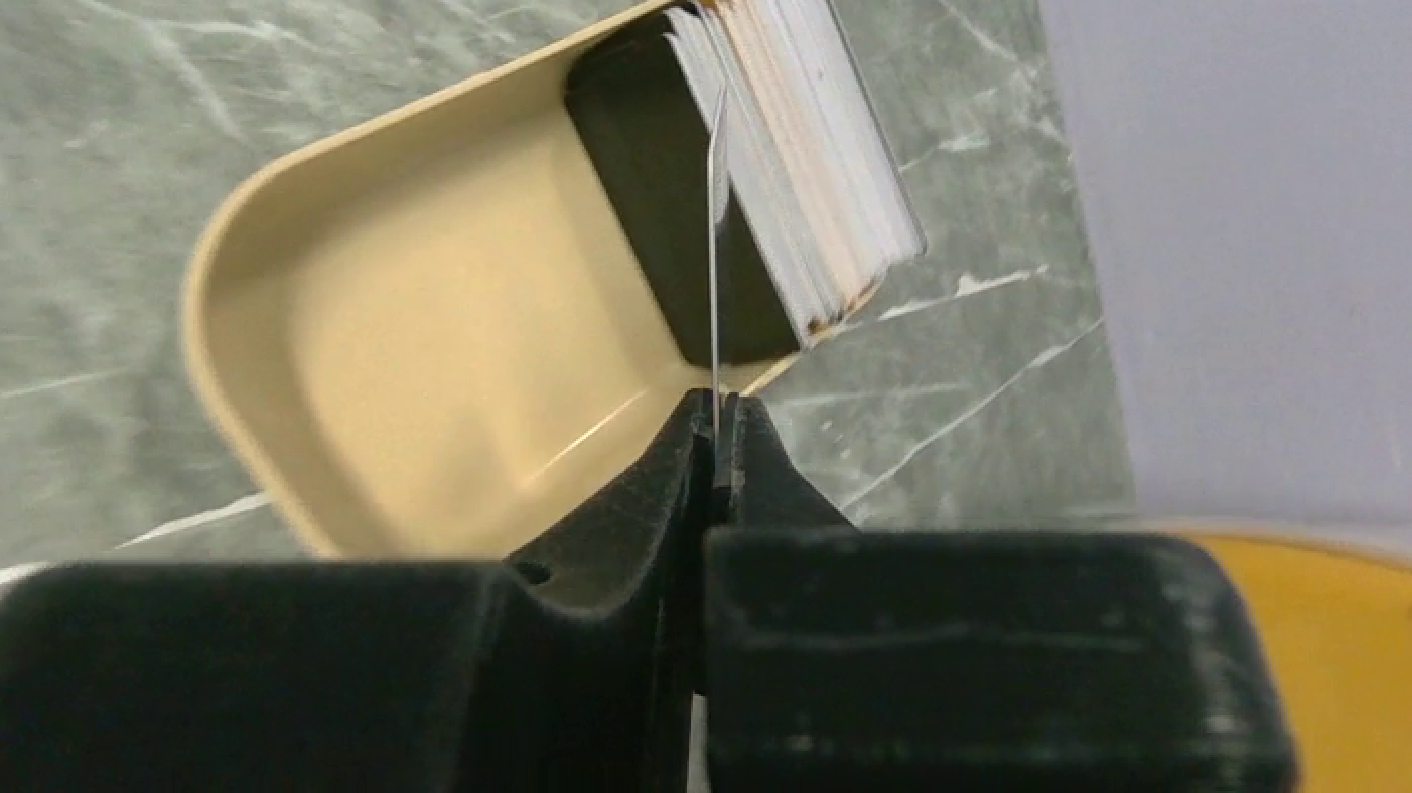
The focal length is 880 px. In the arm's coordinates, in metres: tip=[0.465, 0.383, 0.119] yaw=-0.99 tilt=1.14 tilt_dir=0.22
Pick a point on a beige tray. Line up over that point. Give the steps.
Beige tray: at (438, 369)
Where the gripper would land: (501, 422)
Offset right in the picture ≈ -0.017 m
Offset up in the picture ≈ 0.012 m
Picture right, in the arm's axes = (cos(yaw), sin(yaw)) = (cos(-0.99), sin(-0.99)) = (0.549, -0.836)
Picture up, in the arm's axes = (-sin(yaw), cos(yaw)) = (0.836, 0.549)
Move = offset right × picture right + offset up × picture up = -0.017 × (0.549, -0.836) + 0.012 × (0.836, 0.549) = (0.001, 0.021) m
New position = tip + move = (0.465, 0.383) + (0.001, 0.021) = (0.466, 0.404) m
Distance to move = √(0.001² + 0.021²) = 0.021 m
Lined up before the move (within 0.02 m)? 0.021 ≥ 0.02, so no
